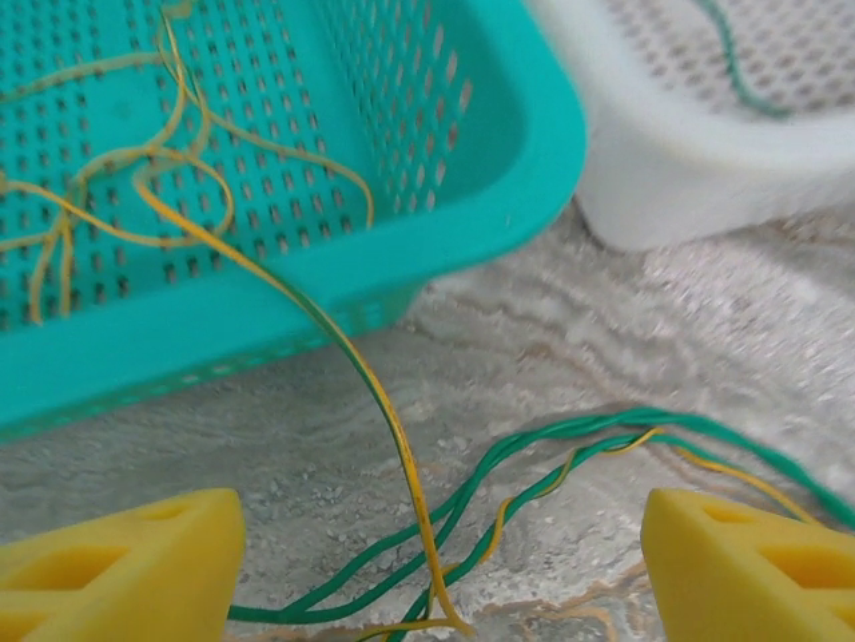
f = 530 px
Going by the picture, should the white basket at (687,163) be shifted left or right to make it more off-centre?
Right
If this photo were printed as a transparency, would the white basket at (687,163) appear on the left or right when viewed face-up?
Right
